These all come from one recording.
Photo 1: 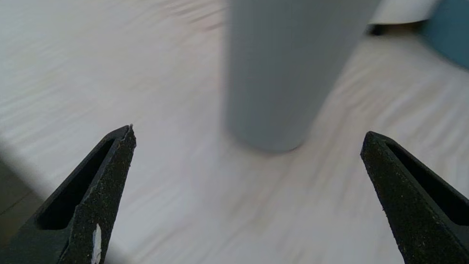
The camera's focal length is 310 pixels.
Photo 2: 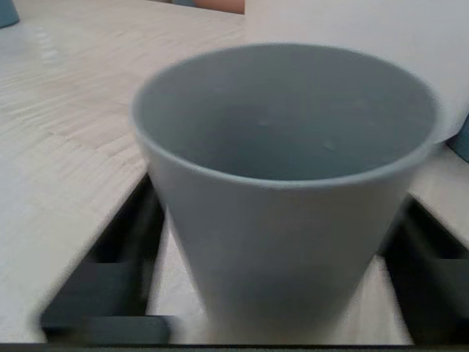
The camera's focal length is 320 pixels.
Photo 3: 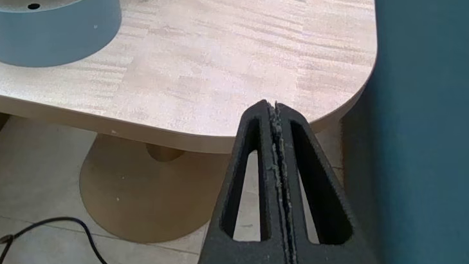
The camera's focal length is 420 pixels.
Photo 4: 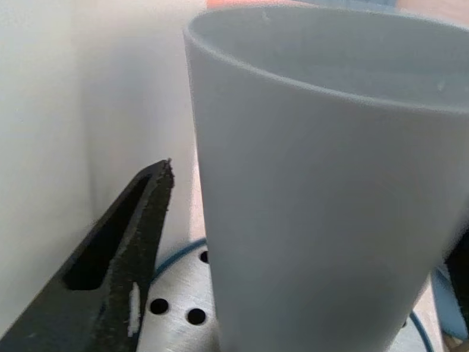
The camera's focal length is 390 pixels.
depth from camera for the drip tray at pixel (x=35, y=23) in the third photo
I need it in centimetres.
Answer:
27.9 centimetres
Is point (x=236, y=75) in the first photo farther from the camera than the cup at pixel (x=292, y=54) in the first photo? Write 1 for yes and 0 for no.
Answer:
1
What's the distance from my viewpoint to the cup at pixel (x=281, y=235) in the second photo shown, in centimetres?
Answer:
7.3 centimetres
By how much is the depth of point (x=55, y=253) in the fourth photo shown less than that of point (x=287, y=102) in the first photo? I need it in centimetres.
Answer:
6.8 centimetres
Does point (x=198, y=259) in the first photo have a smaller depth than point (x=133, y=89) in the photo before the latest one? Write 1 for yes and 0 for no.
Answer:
1
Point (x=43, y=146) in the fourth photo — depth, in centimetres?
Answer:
9.7 centimetres
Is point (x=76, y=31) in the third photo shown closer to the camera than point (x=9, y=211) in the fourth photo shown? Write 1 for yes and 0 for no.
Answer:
0
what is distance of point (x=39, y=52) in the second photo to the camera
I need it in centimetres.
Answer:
46.4 centimetres
